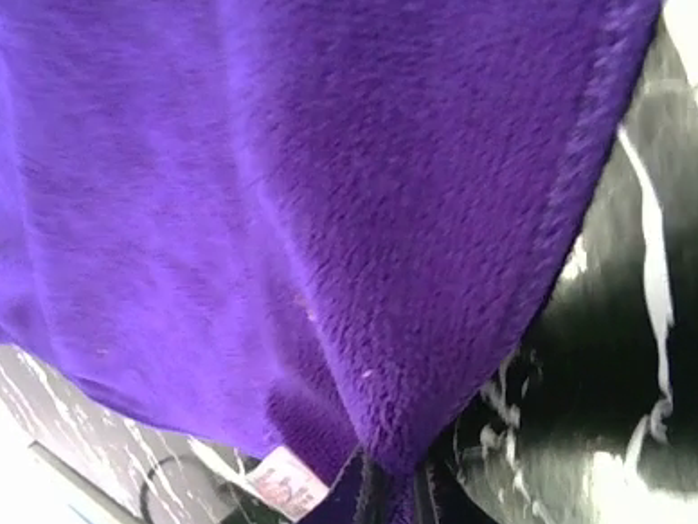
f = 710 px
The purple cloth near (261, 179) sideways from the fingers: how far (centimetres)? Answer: left 2.4
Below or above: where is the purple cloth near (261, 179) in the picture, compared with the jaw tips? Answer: above
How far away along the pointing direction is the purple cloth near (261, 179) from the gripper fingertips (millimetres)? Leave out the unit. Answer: 25
